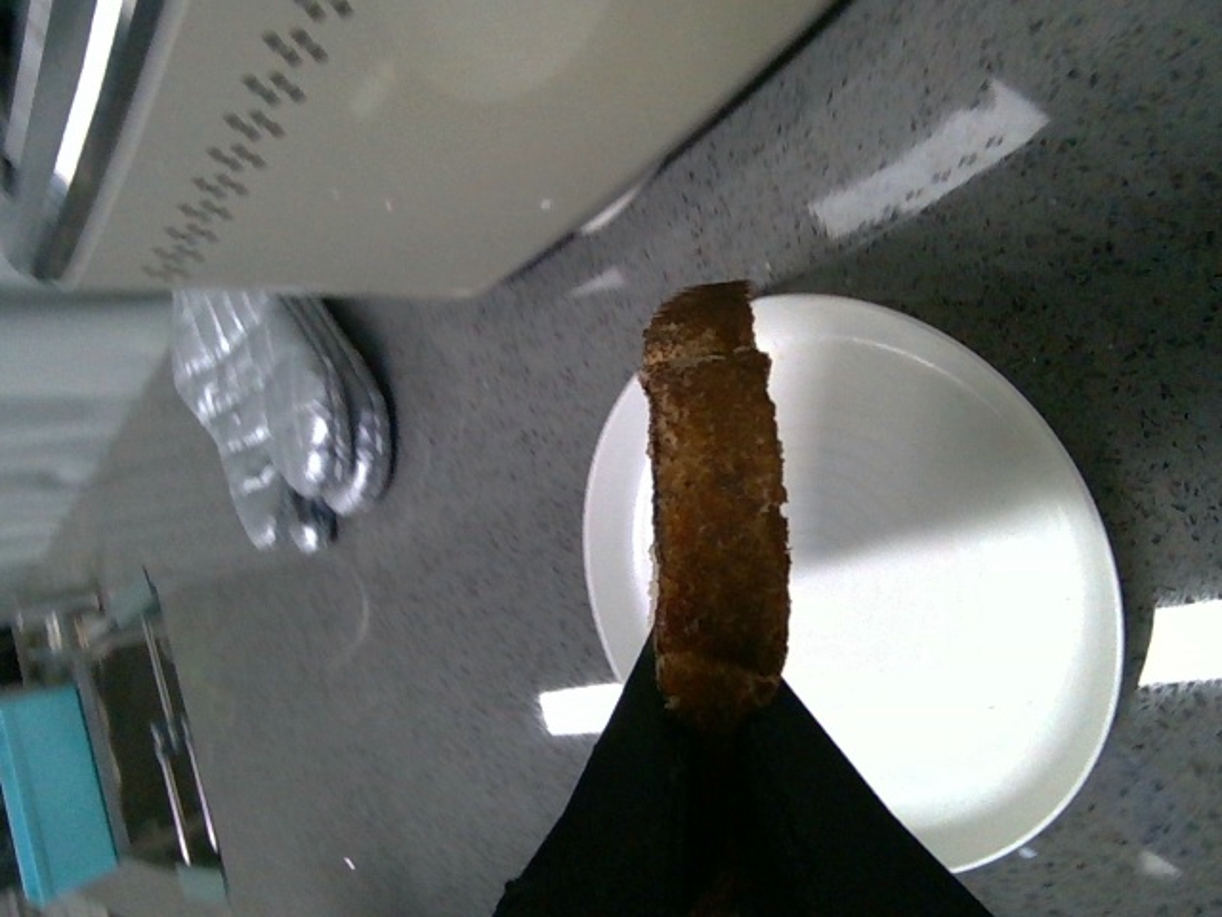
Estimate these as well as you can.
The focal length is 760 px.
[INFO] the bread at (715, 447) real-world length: 2 in
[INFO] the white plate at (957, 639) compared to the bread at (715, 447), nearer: the bread
